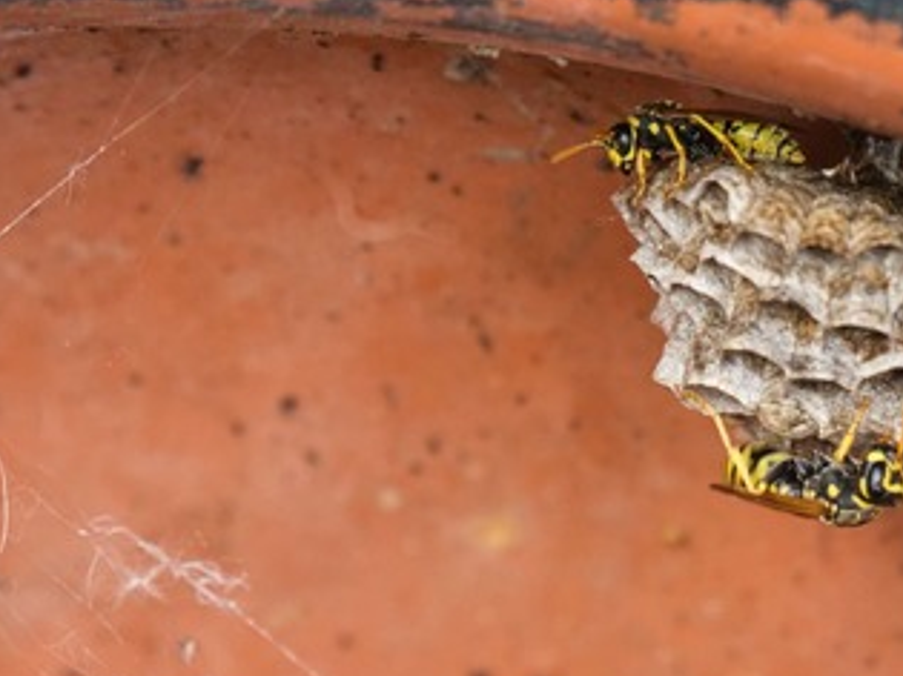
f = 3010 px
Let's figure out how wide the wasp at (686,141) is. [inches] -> 0.2
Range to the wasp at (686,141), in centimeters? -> 19.7
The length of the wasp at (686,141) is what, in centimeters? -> 1.6
